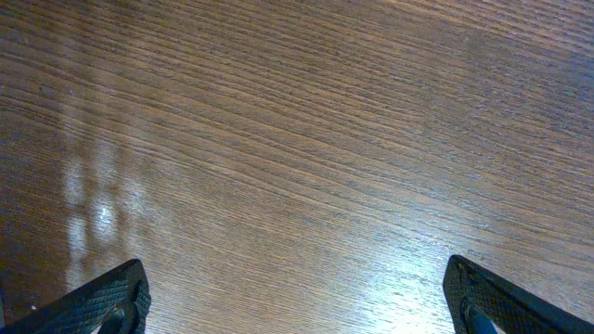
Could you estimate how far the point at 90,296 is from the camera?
0.07 metres

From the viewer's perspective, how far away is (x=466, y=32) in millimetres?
135

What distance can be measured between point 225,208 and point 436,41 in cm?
13.7

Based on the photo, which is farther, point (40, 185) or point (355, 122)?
point (40, 185)

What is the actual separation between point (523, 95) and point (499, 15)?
39 mm

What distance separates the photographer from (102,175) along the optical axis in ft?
0.56

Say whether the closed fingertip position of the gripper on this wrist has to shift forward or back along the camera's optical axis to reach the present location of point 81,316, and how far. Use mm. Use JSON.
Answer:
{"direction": "back", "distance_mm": 28}

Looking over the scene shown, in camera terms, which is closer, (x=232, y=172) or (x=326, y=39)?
(x=326, y=39)

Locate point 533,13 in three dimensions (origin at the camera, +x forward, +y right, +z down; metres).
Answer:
(0.131, 0.104, -0.068)

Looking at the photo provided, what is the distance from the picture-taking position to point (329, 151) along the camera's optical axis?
157mm

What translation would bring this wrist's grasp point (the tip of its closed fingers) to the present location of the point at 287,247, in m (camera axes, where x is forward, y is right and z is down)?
(0.080, -0.005, 0.013)

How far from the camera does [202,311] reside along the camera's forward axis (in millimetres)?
195

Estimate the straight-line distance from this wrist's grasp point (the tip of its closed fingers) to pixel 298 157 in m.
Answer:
0.07

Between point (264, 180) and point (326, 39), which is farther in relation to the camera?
point (264, 180)

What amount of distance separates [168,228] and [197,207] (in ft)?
0.08

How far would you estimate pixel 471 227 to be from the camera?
163mm

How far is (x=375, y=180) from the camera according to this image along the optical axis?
15.9 cm

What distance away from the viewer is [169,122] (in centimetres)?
15.8

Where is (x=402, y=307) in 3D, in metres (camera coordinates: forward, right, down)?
(0.182, 0.063, 0.085)

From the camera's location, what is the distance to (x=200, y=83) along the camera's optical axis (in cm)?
15.2

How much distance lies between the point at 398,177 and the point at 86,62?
0.562 ft

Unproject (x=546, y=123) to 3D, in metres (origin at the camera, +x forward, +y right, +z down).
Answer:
(0.144, 0.120, -0.021)

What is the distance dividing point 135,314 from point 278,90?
0.358 ft

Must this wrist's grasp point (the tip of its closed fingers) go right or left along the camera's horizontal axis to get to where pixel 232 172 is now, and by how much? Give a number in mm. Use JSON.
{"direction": "left", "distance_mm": 34}

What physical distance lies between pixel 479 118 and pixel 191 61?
144 mm
